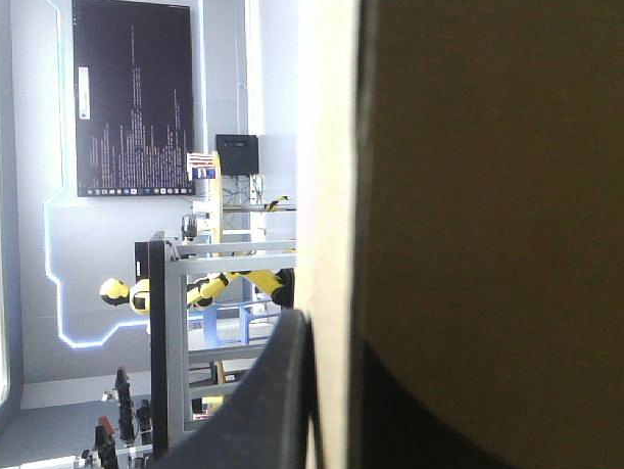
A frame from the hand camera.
Input: distance the surface at (7, 251) and the board at (497, 195)
In metres, please.
Output: 4.38 m
Input: hey which is further back, the board at (497, 195) or the surface at (10, 137)
Output: the surface at (10, 137)
Input: Not the pixel distance, the real one: how far is the surface at (68, 309) from the surface at (59, 295) in metres?
Output: 0.13 m
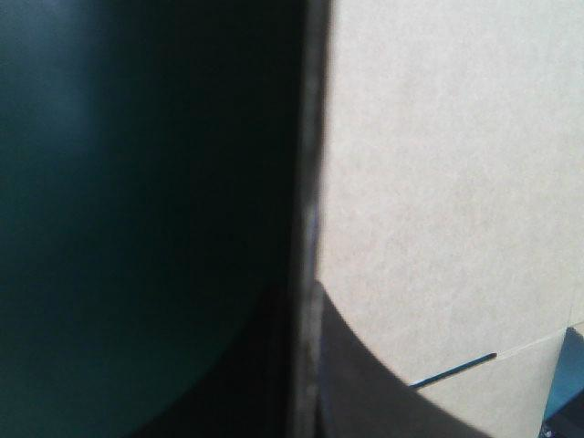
Input: distance the surface at (231, 361) and the surface at (209, 392)
In metres, please.
Output: 0.01 m
Input: Not the pixel distance, the real one: how far is the surface at (268, 403) from the surface at (354, 360) in metres?
Output: 0.02 m
